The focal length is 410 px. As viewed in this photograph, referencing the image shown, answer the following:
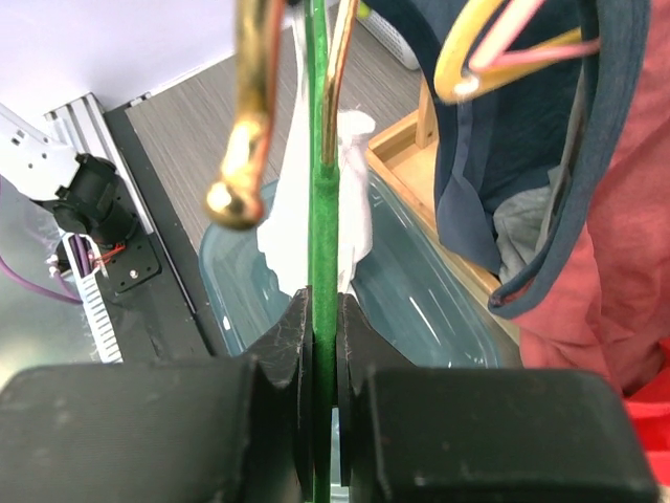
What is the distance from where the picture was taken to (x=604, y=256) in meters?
0.32

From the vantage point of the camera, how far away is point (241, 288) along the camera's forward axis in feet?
1.81

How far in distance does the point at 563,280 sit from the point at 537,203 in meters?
0.19

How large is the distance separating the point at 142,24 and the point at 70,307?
487 mm

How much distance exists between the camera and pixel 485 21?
6.19 inches

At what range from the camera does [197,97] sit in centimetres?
71.4

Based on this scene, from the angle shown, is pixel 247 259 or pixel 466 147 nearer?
pixel 466 147

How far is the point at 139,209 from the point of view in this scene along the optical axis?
2.064 ft

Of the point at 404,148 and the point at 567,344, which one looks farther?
the point at 404,148

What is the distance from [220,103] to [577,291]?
24.36 inches

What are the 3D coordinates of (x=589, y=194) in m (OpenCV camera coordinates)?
(0.145, -0.032, 0.233)

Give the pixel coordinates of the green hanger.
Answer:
(324, 220)

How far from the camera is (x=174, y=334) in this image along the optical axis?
1.758 ft

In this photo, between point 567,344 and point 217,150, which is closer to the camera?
point 567,344

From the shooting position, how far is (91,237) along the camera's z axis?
1.829 ft

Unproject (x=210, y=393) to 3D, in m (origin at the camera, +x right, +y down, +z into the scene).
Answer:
(-0.011, 0.013, 0.037)

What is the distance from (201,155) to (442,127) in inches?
18.78

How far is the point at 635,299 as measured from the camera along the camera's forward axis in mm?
355
